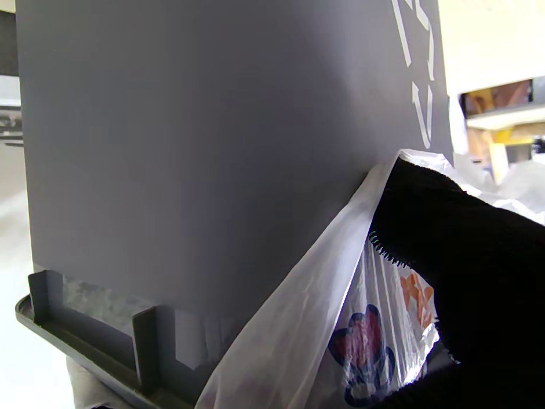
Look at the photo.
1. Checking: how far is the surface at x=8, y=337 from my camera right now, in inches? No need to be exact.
~12 inches
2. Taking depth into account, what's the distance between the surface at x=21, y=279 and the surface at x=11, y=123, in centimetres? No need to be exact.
~16 centimetres
